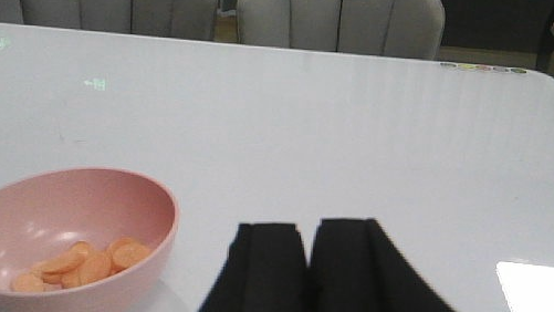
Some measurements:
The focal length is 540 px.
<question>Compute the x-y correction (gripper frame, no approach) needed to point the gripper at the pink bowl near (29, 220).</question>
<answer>Left 0.186 m, then down 0.129 m.</answer>
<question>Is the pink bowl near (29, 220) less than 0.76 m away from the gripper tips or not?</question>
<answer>Yep.</answer>
